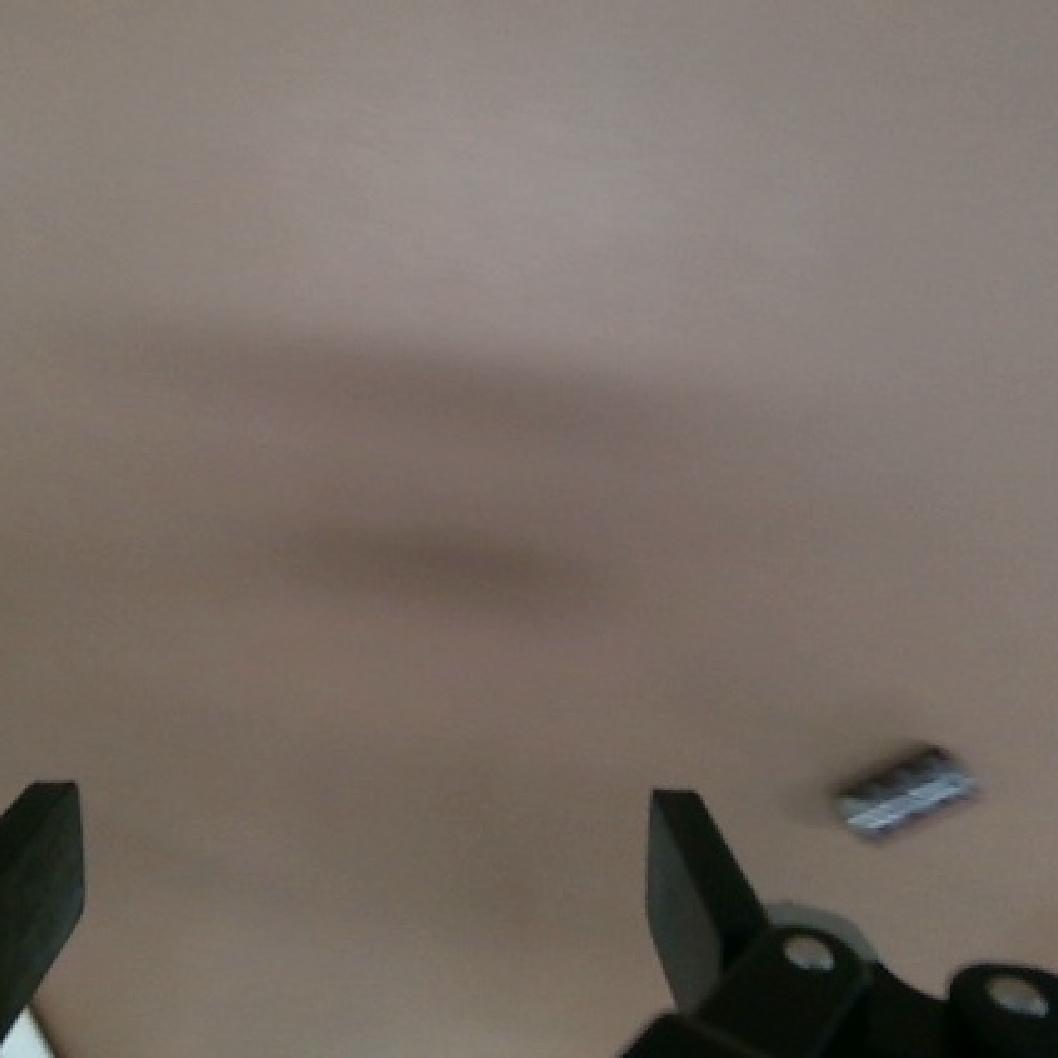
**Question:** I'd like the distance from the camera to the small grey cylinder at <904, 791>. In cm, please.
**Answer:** 50.4

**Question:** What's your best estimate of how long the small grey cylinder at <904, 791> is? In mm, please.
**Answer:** 68

